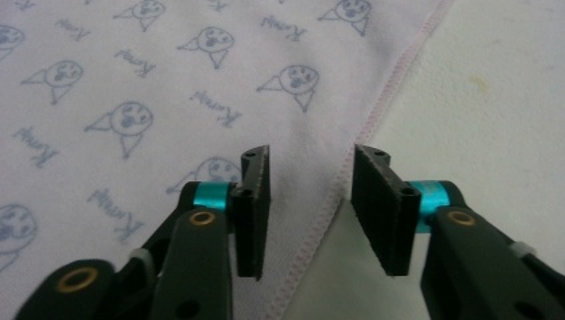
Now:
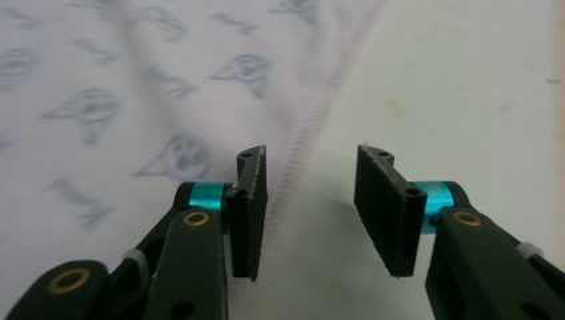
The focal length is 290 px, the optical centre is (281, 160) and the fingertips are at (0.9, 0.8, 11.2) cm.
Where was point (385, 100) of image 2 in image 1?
[470, 77]
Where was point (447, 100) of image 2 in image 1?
[537, 79]
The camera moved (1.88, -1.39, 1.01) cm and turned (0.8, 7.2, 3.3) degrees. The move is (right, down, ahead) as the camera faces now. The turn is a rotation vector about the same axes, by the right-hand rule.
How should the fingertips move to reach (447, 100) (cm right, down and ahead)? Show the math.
In image 1: (537, 79)
Lens distortion: small
Corrected for the turn = (537, 79) rotated by (-0.8, -7.2, -3.3) degrees = (473, 78)
Disparity in x = 473 - 447 = 26 px
Pixels from centre = 473 - 281 = 192 px
Depth = (focal length * move right - pixels from centre * move ahead) / disparity = (290 * 1.88 - 192 * 1.01) / 26 = (545.2 - 193.92) / 26 = 351.28 / 26 = 13.5 cm
Right of the camera = (x - centre x) * depth / focal length = (447 - 281) * 13.5 / 290 = 7.7 cm
Down from the camera = (y - centre y) * depth / focal length = (100 - 160) * 13.5 / 290 = -2.8 cm
Offset = (right, down, depth) - fingertips = (7.7, -2.8, 13.5) - (0.9, 0.8, 11.2) = (6.8, -3.6, 2.3) cm
Between the fingers? no
